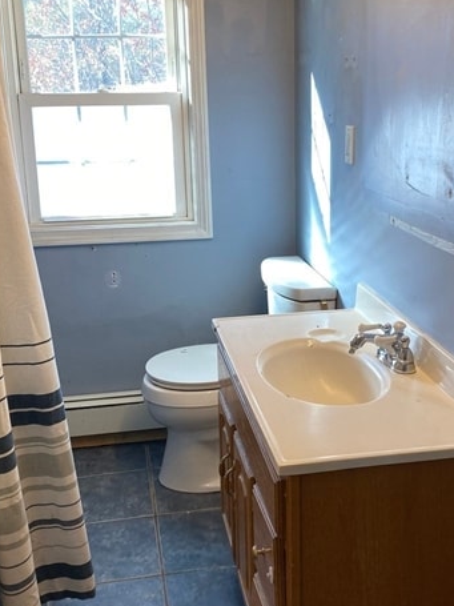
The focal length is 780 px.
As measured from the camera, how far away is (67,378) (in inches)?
130

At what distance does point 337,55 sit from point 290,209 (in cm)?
85

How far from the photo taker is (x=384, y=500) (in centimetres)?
154

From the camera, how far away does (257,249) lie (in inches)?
128

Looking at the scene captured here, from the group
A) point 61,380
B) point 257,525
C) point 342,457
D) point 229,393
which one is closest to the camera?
point 342,457

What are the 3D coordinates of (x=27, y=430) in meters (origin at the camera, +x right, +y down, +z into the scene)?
(-0.52, 0.33, 2.06)

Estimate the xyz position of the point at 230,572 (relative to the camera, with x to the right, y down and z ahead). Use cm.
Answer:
(1, 84, 247)

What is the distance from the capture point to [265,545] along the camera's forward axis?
173 centimetres

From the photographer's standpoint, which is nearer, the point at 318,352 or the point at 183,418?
the point at 318,352

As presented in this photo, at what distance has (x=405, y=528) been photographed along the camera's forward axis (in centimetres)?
156

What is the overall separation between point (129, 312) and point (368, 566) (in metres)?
1.90

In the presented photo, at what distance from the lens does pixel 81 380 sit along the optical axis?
331 cm

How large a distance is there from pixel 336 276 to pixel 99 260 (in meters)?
1.04

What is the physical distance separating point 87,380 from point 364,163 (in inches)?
63.4

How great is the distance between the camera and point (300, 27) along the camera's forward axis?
2.96 metres

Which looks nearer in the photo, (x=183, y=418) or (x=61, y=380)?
(x=183, y=418)

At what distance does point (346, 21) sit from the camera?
237 cm

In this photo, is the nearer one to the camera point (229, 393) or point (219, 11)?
point (229, 393)

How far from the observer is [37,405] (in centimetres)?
203

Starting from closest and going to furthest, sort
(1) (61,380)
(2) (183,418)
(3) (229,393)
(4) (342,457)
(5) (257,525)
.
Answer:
(4) (342,457), (5) (257,525), (3) (229,393), (2) (183,418), (1) (61,380)

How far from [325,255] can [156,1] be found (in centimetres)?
121

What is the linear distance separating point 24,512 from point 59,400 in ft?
0.94

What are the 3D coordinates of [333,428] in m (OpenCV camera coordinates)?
(0.22, 0.26, 1.60)
